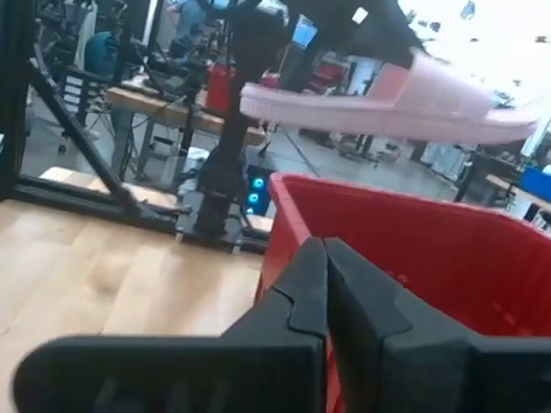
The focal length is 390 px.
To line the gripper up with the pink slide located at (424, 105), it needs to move 10.4 cm right.
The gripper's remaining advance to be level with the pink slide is 21.7 cm.
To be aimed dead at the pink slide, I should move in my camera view up.
